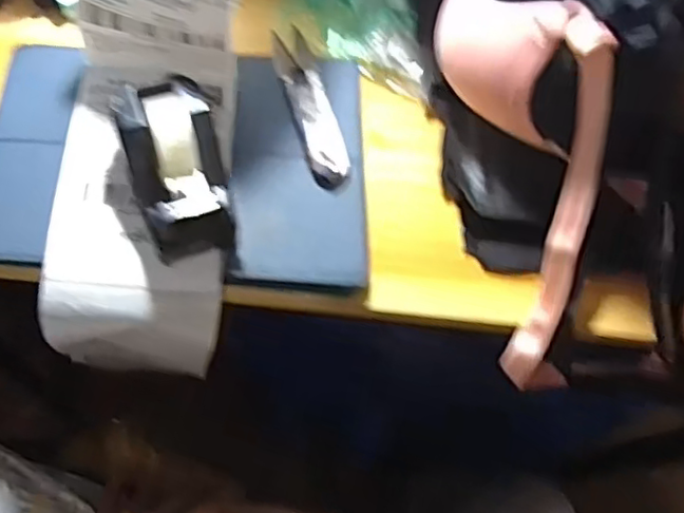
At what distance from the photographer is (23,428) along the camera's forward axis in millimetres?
833

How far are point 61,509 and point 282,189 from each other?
288 millimetres

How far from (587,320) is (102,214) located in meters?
0.280

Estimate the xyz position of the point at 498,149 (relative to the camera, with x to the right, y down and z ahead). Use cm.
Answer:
(9.0, -6.9, 43.2)

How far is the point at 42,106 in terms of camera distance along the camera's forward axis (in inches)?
15.18

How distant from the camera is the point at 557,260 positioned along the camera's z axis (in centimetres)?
39.6

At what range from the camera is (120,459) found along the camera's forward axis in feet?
1.808

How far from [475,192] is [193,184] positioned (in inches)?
6.68

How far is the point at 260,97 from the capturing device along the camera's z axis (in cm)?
41.4

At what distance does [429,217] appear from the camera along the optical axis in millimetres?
425

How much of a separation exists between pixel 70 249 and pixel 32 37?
0.182m

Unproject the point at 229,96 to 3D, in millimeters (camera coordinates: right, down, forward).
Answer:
(-74, -105, 411)

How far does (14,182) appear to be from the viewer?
14.45 inches

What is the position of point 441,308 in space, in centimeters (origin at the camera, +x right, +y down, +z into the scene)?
(5.0, 2.6, 40.1)

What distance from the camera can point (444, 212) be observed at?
0.428 meters

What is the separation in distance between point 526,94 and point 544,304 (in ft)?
0.379

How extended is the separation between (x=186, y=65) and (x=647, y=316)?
0.299 meters

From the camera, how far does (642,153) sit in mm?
381
